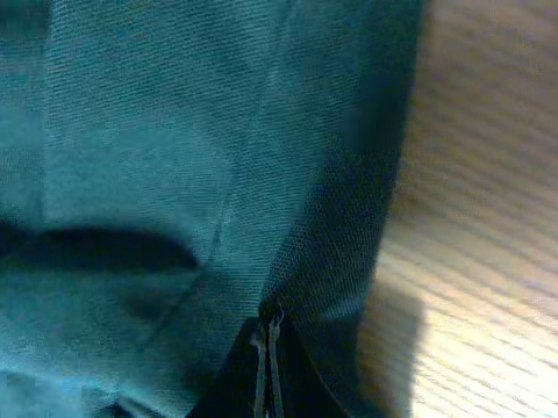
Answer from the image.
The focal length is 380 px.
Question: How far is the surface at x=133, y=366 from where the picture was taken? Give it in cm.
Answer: 11.1 centimeters or so.

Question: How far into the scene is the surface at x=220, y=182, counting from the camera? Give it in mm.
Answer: About 104 millimeters.

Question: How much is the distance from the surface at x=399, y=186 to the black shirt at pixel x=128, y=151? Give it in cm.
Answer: Looks like 7.5 centimeters.

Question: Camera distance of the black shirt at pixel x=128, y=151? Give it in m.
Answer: Estimated at 0.104 meters.

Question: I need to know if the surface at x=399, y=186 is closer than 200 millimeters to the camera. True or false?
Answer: true

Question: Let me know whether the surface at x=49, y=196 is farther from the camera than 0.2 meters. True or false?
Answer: false

